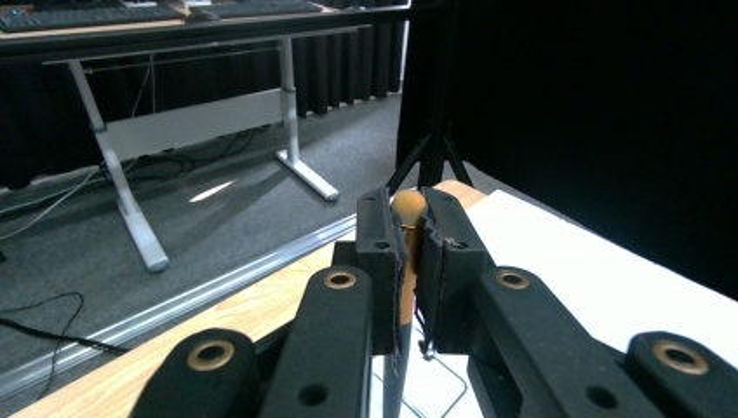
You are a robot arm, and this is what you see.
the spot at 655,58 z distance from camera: 0.93 m
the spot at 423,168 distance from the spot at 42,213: 1.60 m
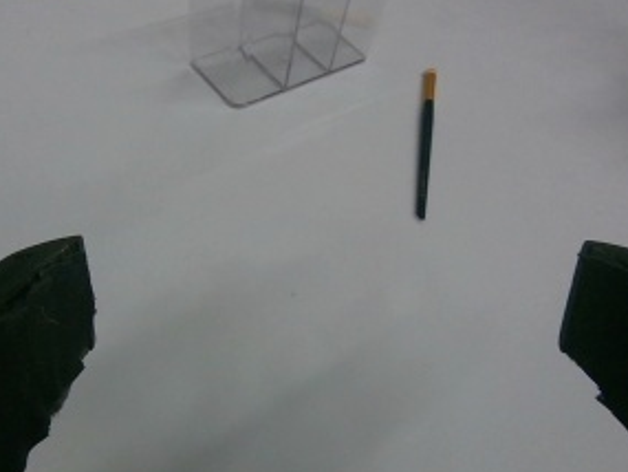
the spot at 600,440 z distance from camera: 0.24 m
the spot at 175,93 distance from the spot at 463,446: 0.27 m
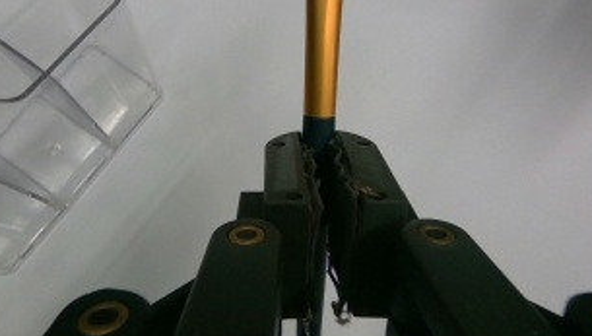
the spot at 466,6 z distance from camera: 0.28 m
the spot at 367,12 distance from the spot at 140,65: 0.15 m
